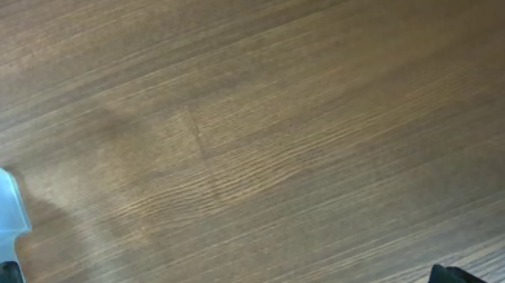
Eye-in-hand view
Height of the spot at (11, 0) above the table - 0 cm
